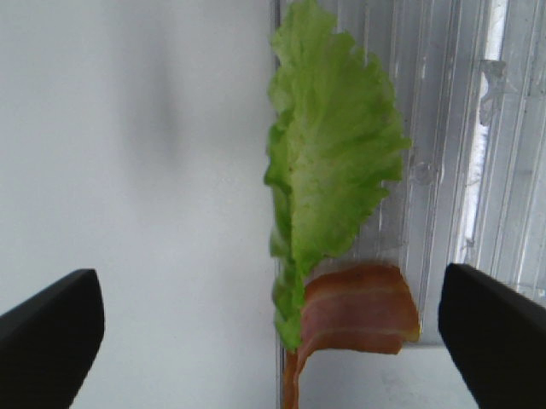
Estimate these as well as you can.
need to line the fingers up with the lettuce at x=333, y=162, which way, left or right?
right
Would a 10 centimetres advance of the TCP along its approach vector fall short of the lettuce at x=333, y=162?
no
